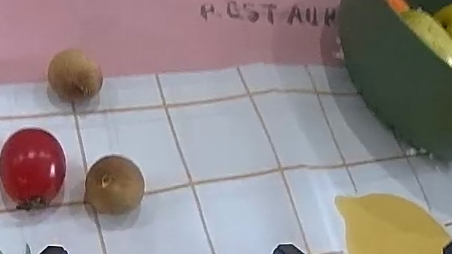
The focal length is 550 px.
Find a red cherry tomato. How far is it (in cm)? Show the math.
Location: (32, 167)
Endpoints: (32, 127), (32, 207)
Span in the image = 207 - 127 = 80 px
Actual span ~ 3.6 cm
Depth = focal length * actual span / span in the image = 550 * 3.6 / 80 = 24.8 cm
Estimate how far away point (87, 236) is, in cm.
24.2
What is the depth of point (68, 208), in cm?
24.8
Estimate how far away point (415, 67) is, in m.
0.27
